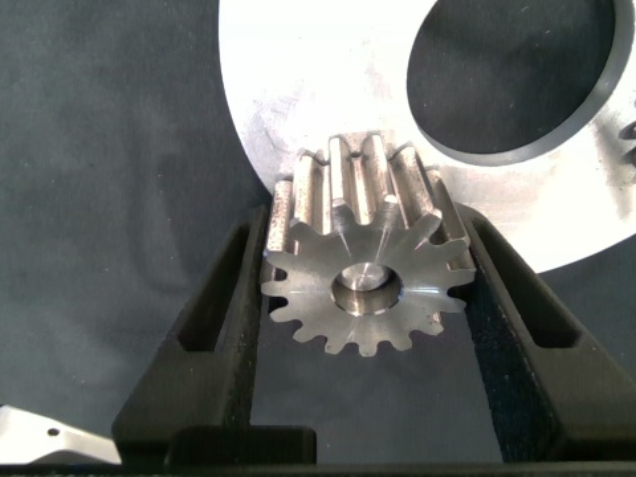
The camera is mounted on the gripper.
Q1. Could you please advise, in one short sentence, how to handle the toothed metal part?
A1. Grip it firmly and evenly from both sides, taking care not to knock or scratch its teeth.

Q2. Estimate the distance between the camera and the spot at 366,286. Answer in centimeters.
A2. From where the picture was taken, the spot at 366,286 is about 10.7 centimeters away.

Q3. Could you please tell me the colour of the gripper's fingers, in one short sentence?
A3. The gripper's fingers are black.

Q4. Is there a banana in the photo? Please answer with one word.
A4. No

